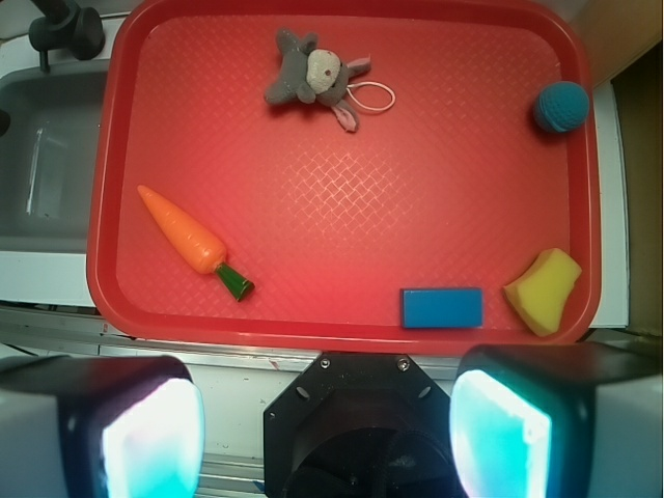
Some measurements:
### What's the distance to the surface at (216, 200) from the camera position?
The distance between the lens and the surface at (216, 200) is 28.9 cm.

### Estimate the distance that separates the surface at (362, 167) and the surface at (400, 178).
The vector from the surface at (362, 167) to the surface at (400, 178) has a length of 3.3 cm.

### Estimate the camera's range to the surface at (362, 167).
The image puts the surface at (362, 167) at a depth of 28.7 cm.

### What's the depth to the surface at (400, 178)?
In this image, the depth of the surface at (400, 178) is roughly 28.5 cm.

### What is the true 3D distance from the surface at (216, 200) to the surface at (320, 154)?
Measured in 3D, the distance from the surface at (216, 200) to the surface at (320, 154) is 9.6 cm.

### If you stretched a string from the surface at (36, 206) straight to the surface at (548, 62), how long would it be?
The surface at (36, 206) and the surface at (548, 62) sit about 48.6 cm from each other.

